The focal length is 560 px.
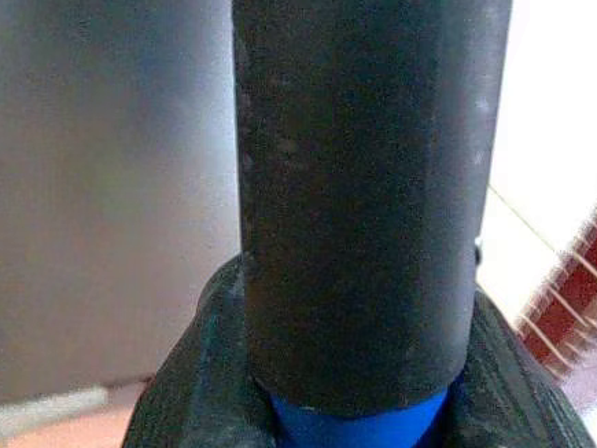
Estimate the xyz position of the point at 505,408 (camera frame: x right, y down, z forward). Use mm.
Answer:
(23, 20, 60)

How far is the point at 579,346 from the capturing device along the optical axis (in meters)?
0.505

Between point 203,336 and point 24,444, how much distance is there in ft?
2.899

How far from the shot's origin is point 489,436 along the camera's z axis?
0.191ft

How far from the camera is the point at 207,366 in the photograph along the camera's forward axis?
0.063m

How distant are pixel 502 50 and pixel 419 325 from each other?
0.031 m

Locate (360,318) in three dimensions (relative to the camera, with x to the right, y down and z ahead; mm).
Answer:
(6, 9, 55)

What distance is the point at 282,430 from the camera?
6.2cm

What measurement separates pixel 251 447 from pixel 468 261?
3.0 cm

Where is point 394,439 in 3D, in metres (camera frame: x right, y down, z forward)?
(0.010, 0.024, 0.061)

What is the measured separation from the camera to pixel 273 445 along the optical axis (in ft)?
0.201

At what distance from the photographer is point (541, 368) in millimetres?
68

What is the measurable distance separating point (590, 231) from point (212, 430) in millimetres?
515

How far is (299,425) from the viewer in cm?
6.0

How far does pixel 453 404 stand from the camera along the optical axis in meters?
0.062

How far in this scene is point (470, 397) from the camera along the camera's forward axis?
62 mm
